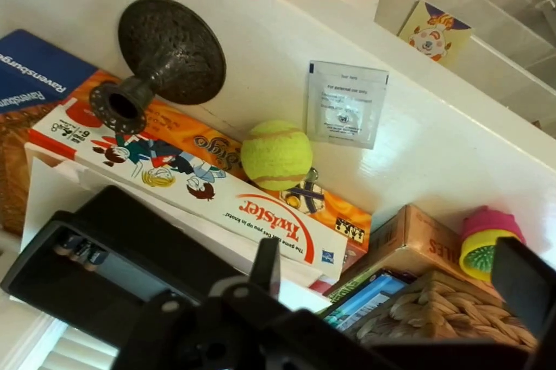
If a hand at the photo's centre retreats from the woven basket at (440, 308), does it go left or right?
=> left
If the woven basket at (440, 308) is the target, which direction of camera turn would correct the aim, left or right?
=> right
